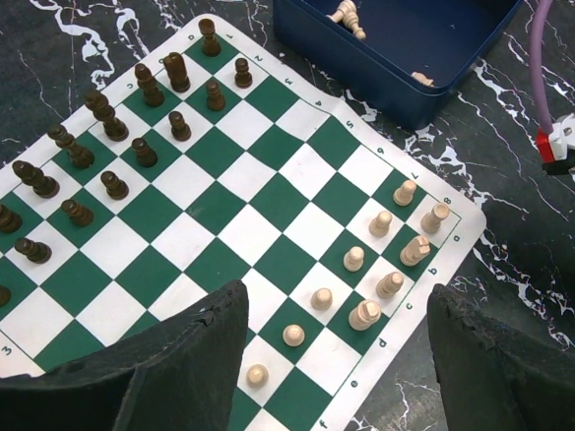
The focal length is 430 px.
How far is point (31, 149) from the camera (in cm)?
34.3
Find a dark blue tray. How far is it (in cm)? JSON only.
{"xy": [445, 34], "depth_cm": 43.6}
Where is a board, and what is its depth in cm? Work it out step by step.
Location: (228, 213)
Endpoints: (35, 142), (375, 383)
Size in pixels = sqrt((375 - 35)^2 + (383 - 142)^2) = 417 px
True size ≈ 33.5 cm
Distance = focal length * true size / size in pixels = 430 * 33.5 / 417 = 34.5 cm
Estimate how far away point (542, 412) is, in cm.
6.4
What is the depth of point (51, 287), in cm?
31.1
